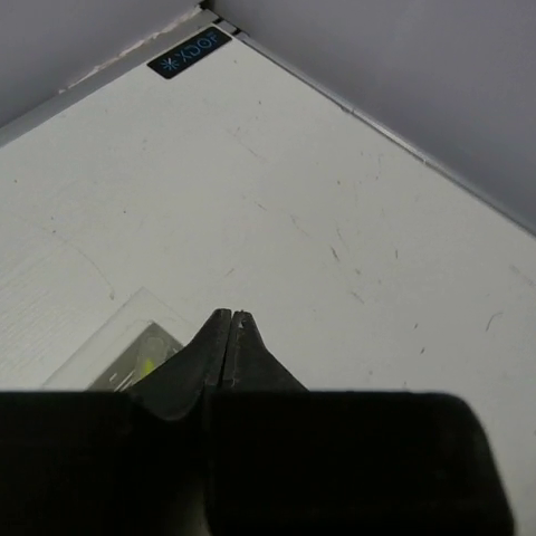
**Question:** How much farther forward along the approach axis is the blue label near column 190, row 53 than the fingertips? [centimeters] Just the number.
**Answer:** 41.5

**Question:** Find the left/right offset of the blue label near column 190, row 53 relative to the tips of the gripper. [centimeters] Just the number. Use signs: + is right.
**Answer:** -6.3

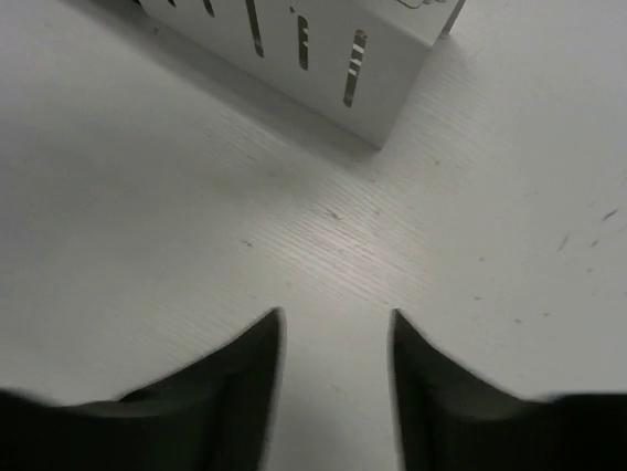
**Question:** How much farther forward along the approach axis is the white end cup near column 331, row 65 than the fingertips? [centimeters] Just the number.
**Answer:** 15.5

**Question:** Find the left/right offset of the white end cup near column 331, row 65 relative to the tips of the gripper. [centimeters] Just the number. Use signs: + is right.
**Answer:** -0.7

